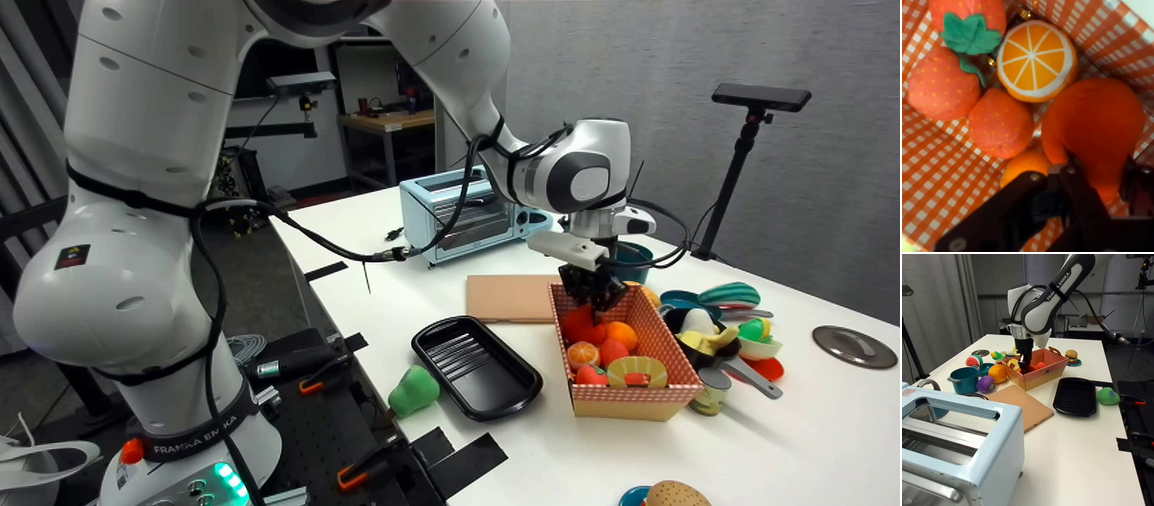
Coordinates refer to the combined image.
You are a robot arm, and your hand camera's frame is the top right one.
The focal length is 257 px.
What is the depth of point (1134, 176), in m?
0.13
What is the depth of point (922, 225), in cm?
16.6
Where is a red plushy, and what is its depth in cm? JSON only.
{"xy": [1096, 115], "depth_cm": 13.7}
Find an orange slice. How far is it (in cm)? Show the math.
Position in the image: (1033, 59)
Opposite edges: (1003, 85), (1066, 37)
Size in the image = sqrt((1066 - 1003)^2 + (85 - 37)^2) = 79 px
Real size ≈ 5.3 cm
Distance from the camera = focal length * real size / size in the image = 257 * 5.3 / 79 = 17.2 cm
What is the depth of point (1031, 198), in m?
0.12
